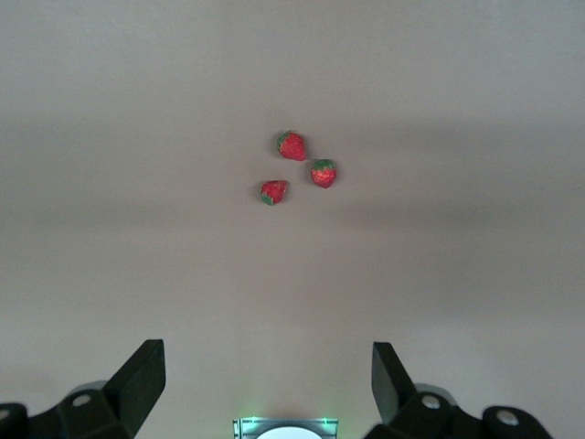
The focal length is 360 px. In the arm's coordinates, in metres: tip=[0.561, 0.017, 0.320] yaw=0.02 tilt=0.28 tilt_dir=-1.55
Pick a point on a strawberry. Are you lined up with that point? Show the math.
Strawberry: pixel (291, 144)
Spot straight below the gripper: (282, 171)
Gap right in the image ≈ 0.012 m
Gap up in the image ≈ 0.041 m
Image right, in the arm's axes = (cos(yaw), sin(yaw)) = (cos(0.02), sin(0.02)) = (1.000, 0.020)
Image up, in the arm's axes = (-sin(yaw), cos(yaw)) = (-0.020, 1.000)
Move = gap right × image right + gap up × image up = 0.012 × (1.000, 0.020) + 0.041 × (-0.020, 1.000) = (0.011, 0.041) m
New position = tip + move = (0.561, 0.017) + (0.011, 0.041) = (0.572, 0.058) m
Distance to move = √(0.011² + 0.041²) = 0.042 m
Lined up (within 0.02 m)? 0.042 ≥ 0.02, so no
